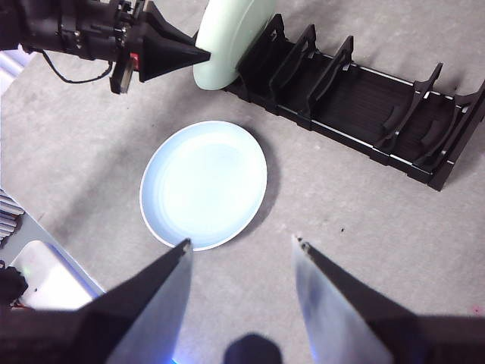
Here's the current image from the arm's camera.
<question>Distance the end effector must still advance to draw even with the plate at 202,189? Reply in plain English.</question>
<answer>Measured along the approach axis, the fingertips are short of the plate at 202,189 by 0.359 m.</answer>
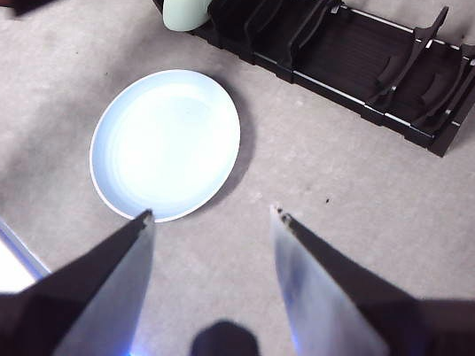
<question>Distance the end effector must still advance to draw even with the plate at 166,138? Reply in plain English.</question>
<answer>Measured along the approach axis, the fingertips are short of the plate at 166,138 by 0.368 m.</answer>
